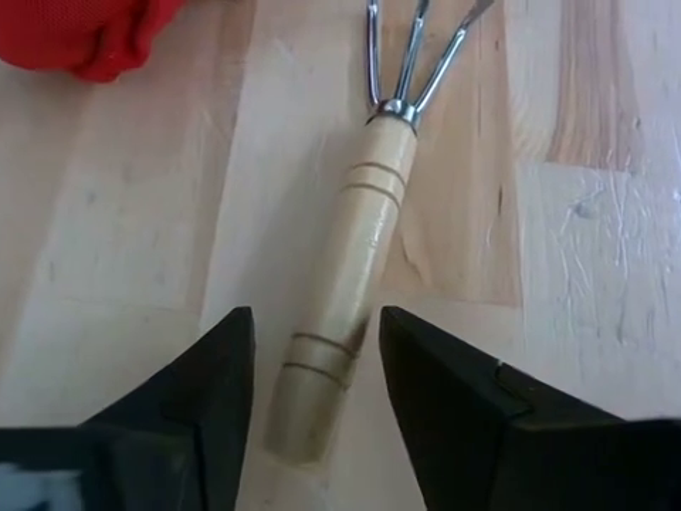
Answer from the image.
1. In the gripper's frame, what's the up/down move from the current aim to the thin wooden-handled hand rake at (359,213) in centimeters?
2.3 cm up
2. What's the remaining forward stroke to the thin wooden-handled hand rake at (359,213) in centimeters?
1.9 cm
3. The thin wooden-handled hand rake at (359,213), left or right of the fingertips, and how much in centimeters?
0.9 cm right
